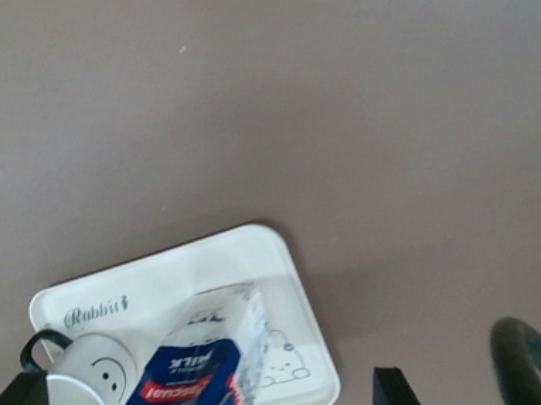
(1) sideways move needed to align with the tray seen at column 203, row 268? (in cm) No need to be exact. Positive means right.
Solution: -3
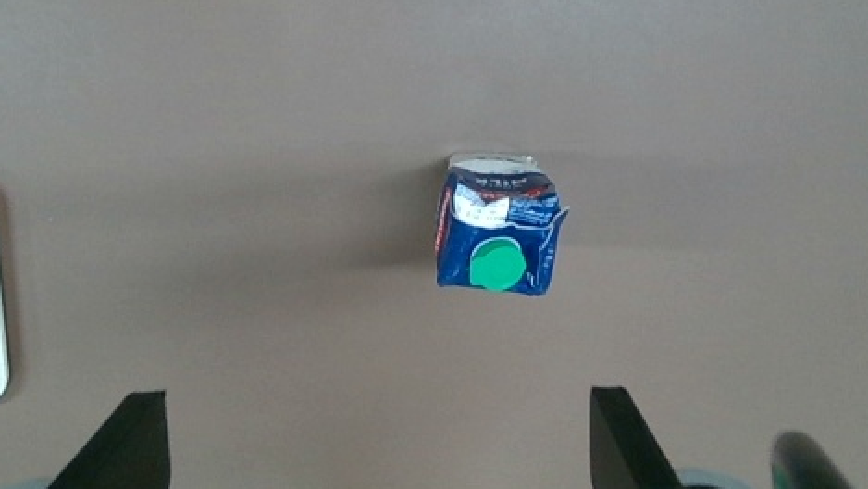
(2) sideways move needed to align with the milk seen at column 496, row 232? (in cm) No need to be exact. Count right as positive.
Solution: +6
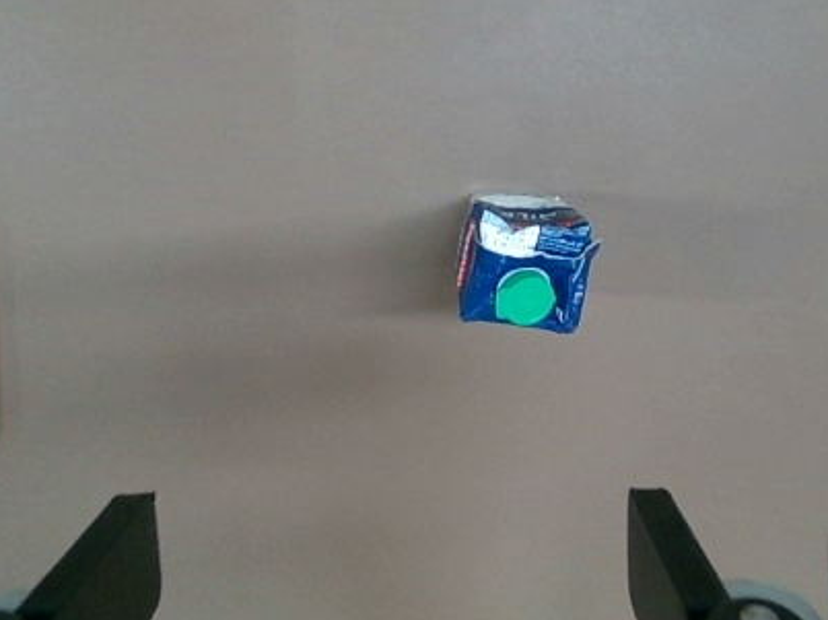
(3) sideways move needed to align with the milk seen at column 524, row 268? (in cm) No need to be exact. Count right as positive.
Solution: +6
